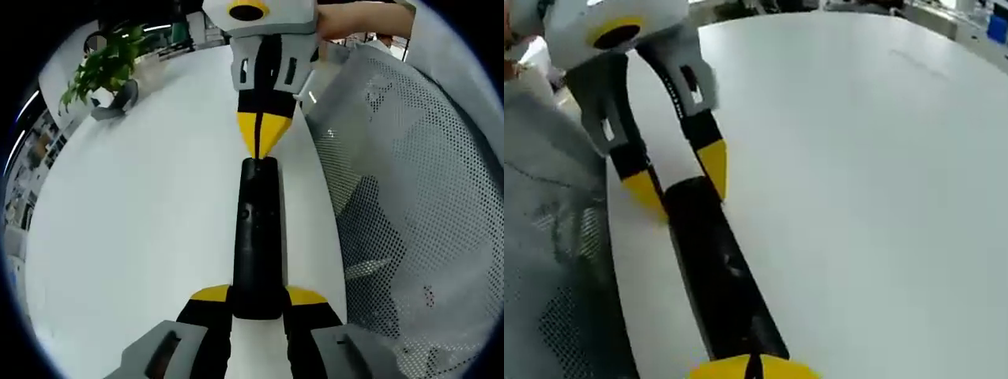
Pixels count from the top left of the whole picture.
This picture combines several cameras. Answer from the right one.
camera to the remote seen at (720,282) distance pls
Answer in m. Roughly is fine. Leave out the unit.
0.14
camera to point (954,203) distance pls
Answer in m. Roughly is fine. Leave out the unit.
0.18
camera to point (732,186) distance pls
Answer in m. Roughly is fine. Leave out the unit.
0.21
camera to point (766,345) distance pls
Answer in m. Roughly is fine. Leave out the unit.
0.12
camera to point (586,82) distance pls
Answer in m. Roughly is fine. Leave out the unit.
0.13
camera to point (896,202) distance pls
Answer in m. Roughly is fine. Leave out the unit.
0.19
